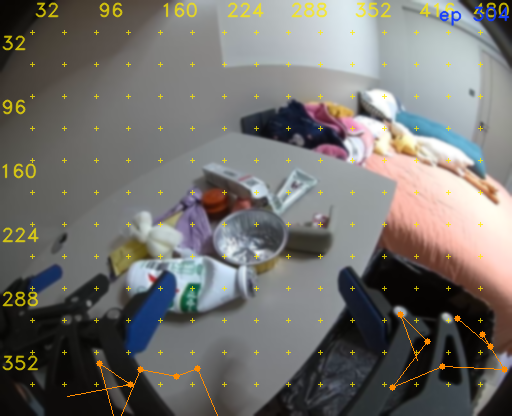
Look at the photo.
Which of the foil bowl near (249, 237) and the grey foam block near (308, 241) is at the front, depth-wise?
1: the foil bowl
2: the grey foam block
2

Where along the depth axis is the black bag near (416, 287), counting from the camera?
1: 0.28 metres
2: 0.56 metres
1

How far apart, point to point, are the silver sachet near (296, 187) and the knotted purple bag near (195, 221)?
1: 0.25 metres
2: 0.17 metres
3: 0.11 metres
2

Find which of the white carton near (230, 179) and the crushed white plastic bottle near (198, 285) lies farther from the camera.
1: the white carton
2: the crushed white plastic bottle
1

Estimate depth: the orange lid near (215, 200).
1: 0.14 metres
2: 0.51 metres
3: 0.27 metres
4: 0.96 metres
3

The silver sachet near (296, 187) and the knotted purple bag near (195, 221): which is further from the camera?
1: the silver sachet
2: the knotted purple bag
1

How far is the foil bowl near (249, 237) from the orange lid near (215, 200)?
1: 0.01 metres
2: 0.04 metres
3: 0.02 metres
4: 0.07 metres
4

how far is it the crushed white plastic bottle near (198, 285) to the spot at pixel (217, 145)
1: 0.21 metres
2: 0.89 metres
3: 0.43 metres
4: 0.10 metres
3

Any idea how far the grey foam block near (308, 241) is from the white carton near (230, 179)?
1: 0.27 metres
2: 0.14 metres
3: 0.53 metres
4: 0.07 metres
2

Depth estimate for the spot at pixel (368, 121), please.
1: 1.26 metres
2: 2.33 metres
1

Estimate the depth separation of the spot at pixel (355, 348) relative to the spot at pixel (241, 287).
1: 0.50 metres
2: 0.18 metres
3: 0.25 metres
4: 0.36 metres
2

